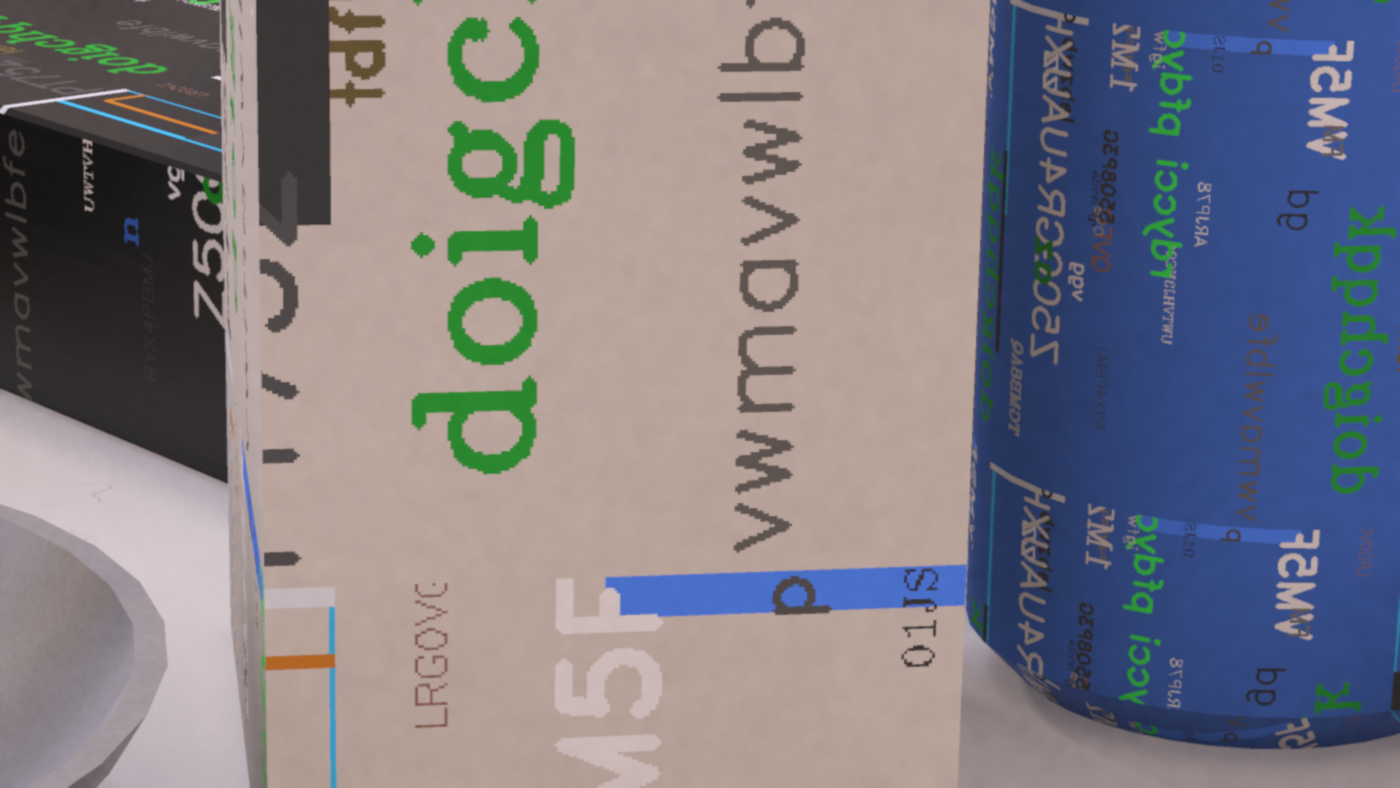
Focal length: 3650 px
Is distance camera to the surface at 793,241 smaller than 8 in? Reply YES or NO. NO
Tell me the distance from the viewpoint to the surface at 1320,551. Approx. 15.2 in
depth from camera for the surface at 291,289 Approx. 12.7 in
Need depth of the surface at 774,287 from the camera. Approx. 13.0 in
